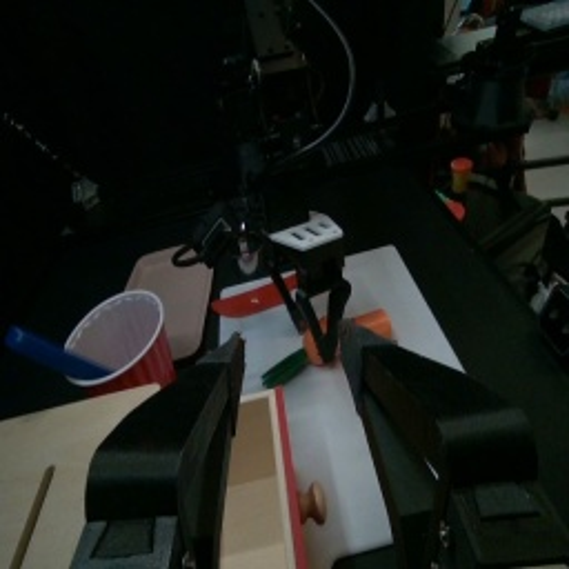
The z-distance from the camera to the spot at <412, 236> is 22.2 in.
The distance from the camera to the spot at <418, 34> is 31.6 in.
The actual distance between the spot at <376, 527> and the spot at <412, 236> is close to 14.4 in.
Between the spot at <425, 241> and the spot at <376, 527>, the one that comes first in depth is the spot at <376, 527>.
